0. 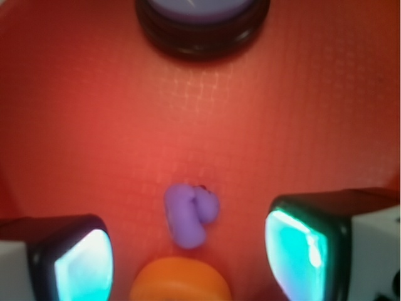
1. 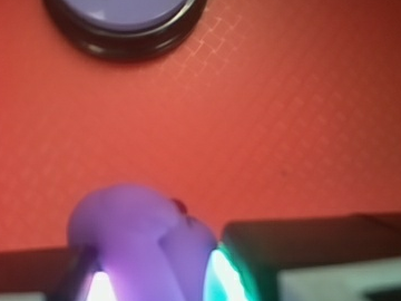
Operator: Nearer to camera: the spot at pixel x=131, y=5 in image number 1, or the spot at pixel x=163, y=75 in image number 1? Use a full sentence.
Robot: The spot at pixel x=131, y=5 in image number 1 and the spot at pixel x=163, y=75 in image number 1 differ in depth, and the closer of them is the spot at pixel x=131, y=5 in image number 1.
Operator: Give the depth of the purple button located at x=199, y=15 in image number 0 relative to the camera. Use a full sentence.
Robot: The depth of the purple button located at x=199, y=15 in image number 0 is 10.1 centimeters.
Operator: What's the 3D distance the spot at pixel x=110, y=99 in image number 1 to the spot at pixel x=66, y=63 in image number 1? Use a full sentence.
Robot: Going straight from the spot at pixel x=110, y=99 in image number 1 to the spot at pixel x=66, y=63 in image number 1 covers 3.0 centimeters.
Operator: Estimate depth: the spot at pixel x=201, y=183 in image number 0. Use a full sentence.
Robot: The scene depth at the spot at pixel x=201, y=183 in image number 0 is 12.8 centimeters.
